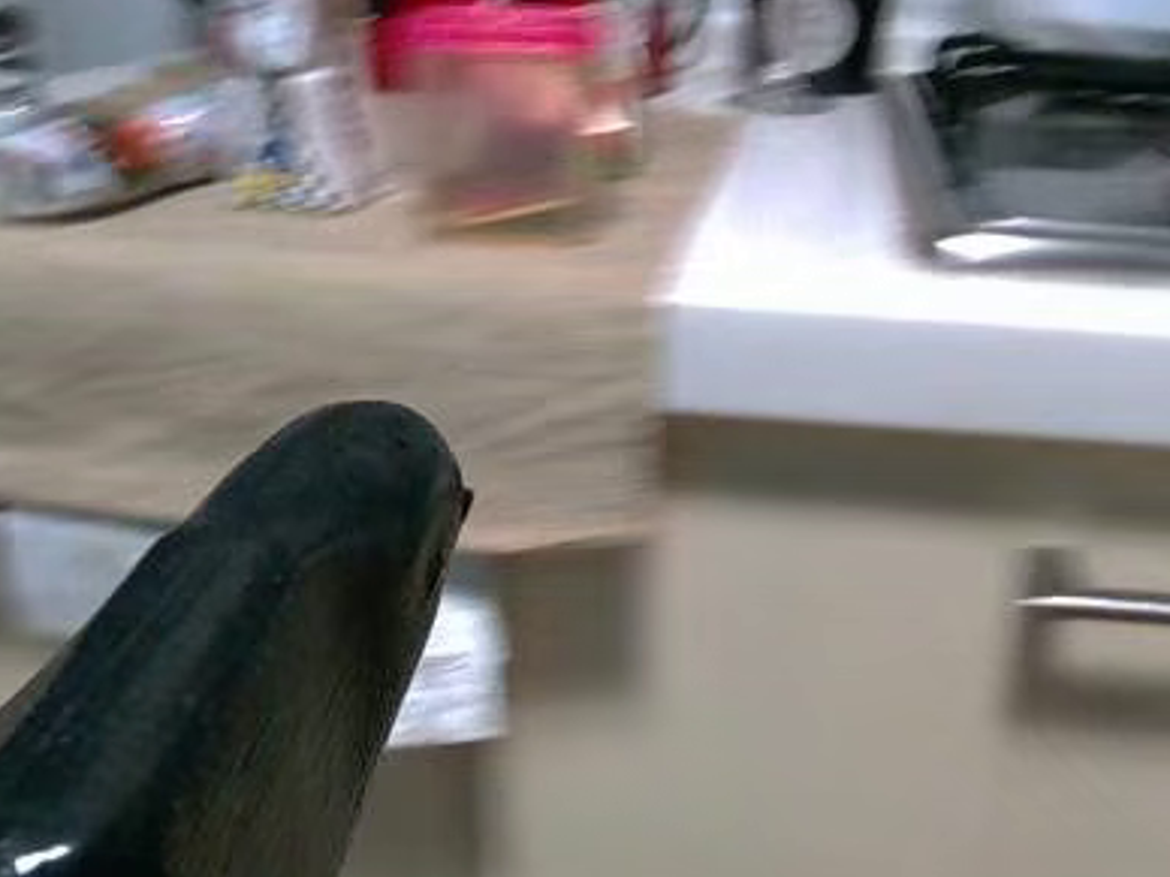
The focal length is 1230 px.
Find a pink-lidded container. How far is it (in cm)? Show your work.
Pixel: (502, 88)
Opposite edges: (495, 9), (507, 225)
Apparent span = √((507 − 495)² + (225 − 9)²) = 216 px
True span ≈ 6.4 cm
Depth = focal length × true span ÷ apparent span = 1230 × 6.4 ÷ 216 = 36.4 cm
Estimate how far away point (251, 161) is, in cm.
40.1
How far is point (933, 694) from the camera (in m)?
0.397
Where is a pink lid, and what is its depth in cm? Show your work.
Pixel: (480, 28)
Opposite edges: (384, 34), (601, 27)
Apparent span = √((601 − 384)² + (34 − 27)²) = 217 px
True span ≈ 6.2 cm
Depth = focal length × true span ÷ apparent span = 1230 × 6.2 ÷ 217 = 35.1 cm
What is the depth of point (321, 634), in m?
0.074
